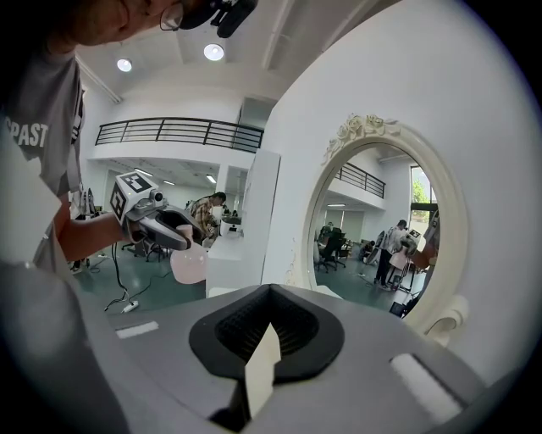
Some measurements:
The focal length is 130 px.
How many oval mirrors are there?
One
Pick the nearer of the point at (243, 127) and the spot near (187, 264).
the spot near (187, 264)
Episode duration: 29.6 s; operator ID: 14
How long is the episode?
The episode lasts 29.6 s.
Give me the depth of the point at (303, 264). [m]
0.539 m
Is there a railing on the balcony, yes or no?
Yes
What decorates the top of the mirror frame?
Carved flowers
